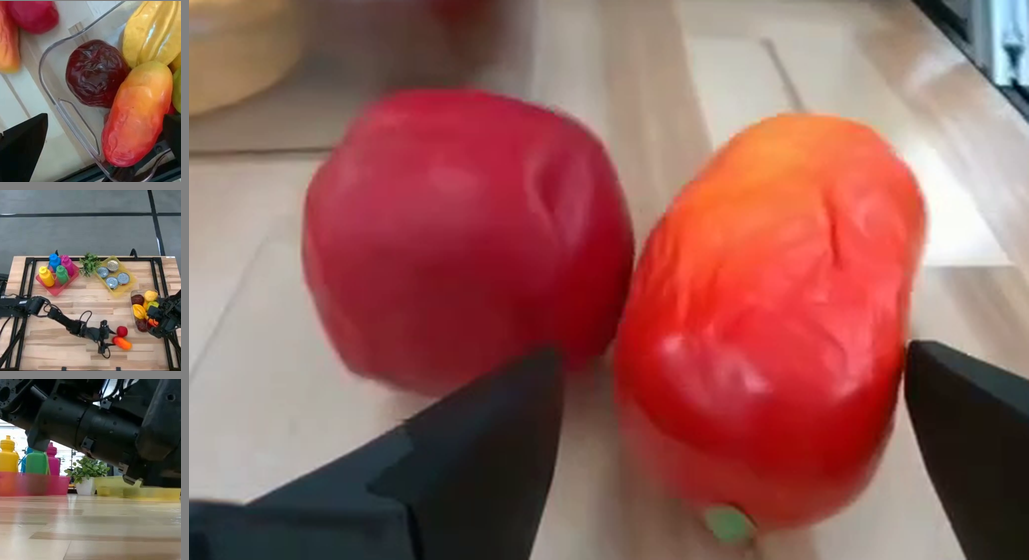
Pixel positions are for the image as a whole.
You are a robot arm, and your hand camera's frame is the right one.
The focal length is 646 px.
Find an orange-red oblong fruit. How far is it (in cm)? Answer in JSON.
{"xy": [771, 324], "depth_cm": 10.3}
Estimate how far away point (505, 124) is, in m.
0.126
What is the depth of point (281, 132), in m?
0.210
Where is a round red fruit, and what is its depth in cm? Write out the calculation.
Location: (465, 235)
Edge pixels: (302, 243), (633, 243)
Size in the image = 633 − 302 = 331 px
Physical size ≈ 6.2 cm
Distance = focal length × physical size ÷ size in the image = 646 × 6.2 ÷ 331 = 12.1 cm
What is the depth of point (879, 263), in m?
0.119
